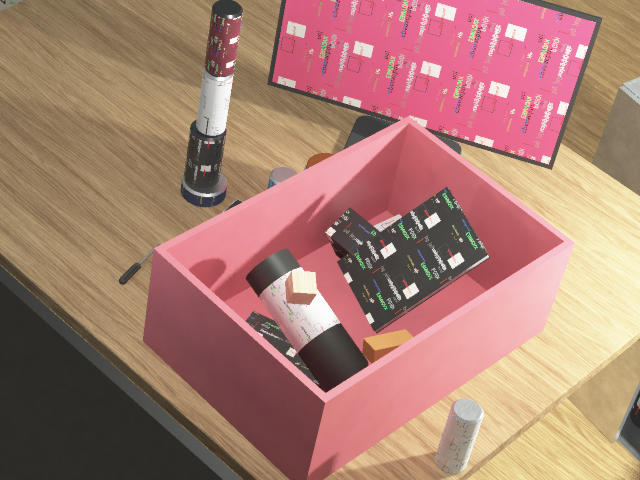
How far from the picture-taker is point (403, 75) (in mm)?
3098

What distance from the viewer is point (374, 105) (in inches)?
124.50

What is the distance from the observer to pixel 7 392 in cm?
249.9

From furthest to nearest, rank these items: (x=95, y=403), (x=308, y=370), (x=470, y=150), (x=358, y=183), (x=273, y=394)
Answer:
(x=470, y=150) → (x=358, y=183) → (x=308, y=370) → (x=273, y=394) → (x=95, y=403)

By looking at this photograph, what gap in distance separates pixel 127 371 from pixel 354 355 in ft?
1.259

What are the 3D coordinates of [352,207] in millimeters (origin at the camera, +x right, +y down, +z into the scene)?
(59, -59, 2998)

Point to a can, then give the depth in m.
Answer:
[204,158], 2.966 m

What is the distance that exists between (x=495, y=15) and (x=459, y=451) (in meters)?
0.821

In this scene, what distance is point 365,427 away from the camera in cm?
261.5

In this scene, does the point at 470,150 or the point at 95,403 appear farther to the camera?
the point at 470,150

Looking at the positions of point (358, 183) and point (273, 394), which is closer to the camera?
point (273, 394)

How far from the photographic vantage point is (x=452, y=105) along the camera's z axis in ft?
10.211

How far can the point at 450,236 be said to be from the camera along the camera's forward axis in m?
2.809

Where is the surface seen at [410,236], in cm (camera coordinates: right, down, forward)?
(15.7, -0.6, 284.4)

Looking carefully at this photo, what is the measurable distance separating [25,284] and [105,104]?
1.633 feet

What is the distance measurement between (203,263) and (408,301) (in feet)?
1.170

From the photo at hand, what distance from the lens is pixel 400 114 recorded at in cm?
315.9

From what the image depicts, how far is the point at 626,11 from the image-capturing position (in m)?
5.208
